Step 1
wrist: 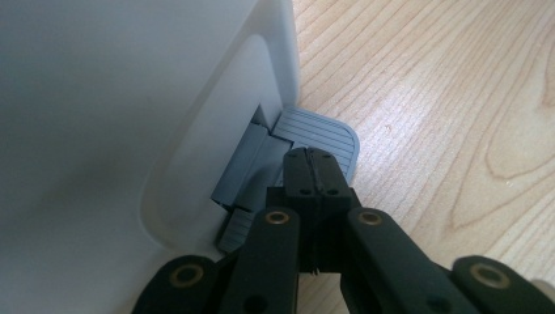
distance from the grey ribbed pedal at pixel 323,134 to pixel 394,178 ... 35 mm.
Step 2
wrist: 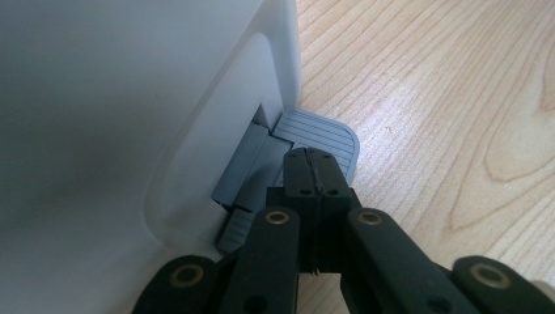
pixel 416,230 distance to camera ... 111 mm.
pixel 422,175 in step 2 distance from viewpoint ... 120 mm.
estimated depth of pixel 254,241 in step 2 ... 62 mm.
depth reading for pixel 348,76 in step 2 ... 147 mm.
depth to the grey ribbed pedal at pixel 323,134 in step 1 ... 122 mm.
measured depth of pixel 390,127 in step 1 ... 130 mm.
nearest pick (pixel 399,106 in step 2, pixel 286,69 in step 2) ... Pixel 286,69 in step 2.
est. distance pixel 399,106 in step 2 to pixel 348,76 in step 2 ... 30 mm.
